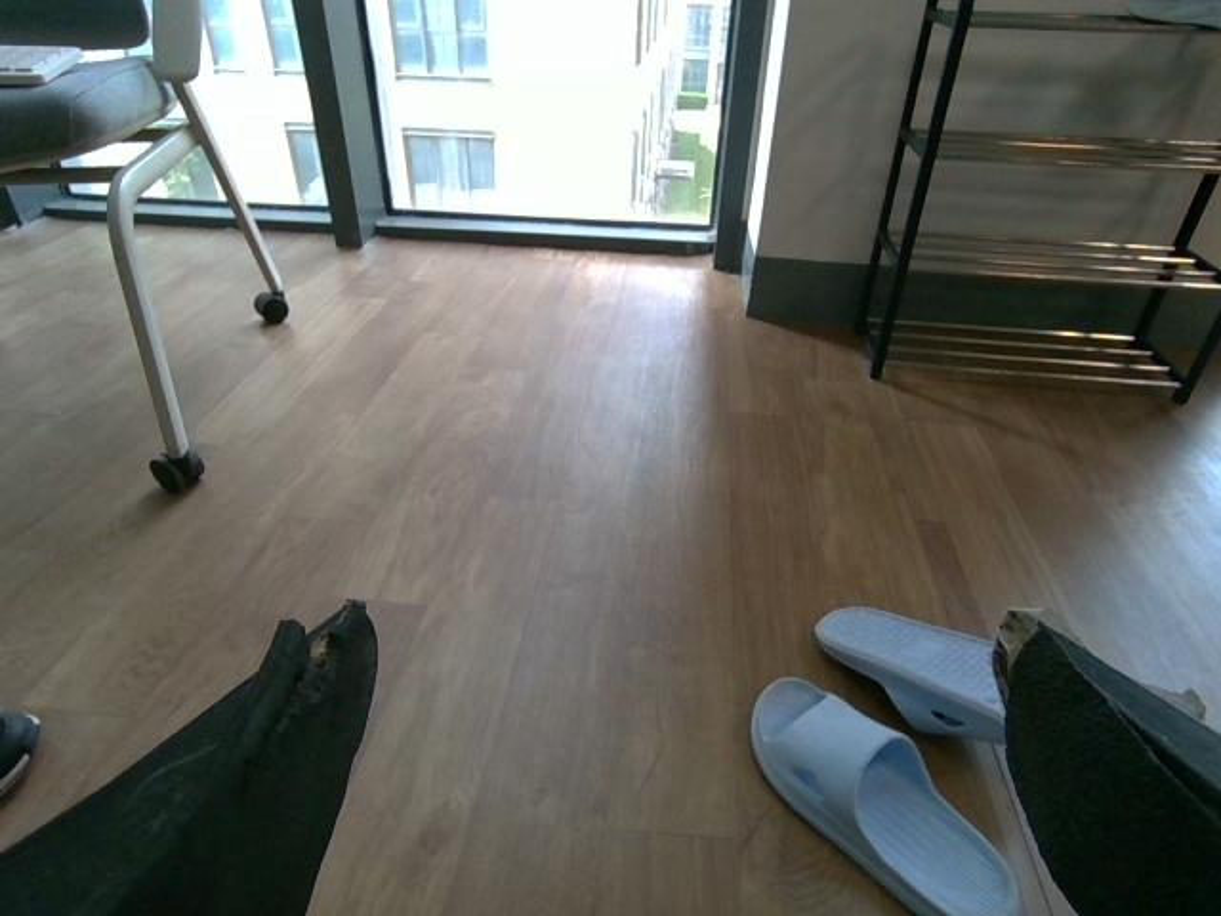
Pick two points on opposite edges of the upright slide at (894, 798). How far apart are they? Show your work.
Actual span ≈ 9.2 cm
Endpoints: (847, 854), (924, 764)
Span in the image = √((924 − 847)² + (854 − 764)²) = 118 px
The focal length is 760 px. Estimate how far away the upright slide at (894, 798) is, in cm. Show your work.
Distance = focal length × actual span / span in the image = 760 × 9.2 / 118 = 59.3 cm
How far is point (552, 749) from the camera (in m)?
0.655
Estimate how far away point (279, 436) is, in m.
1.089
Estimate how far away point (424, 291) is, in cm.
158.9
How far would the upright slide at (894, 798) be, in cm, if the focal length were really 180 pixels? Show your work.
Distance = focal length × actual span / span in the image = 180 × 9.2 / 118 = 14.0 cm
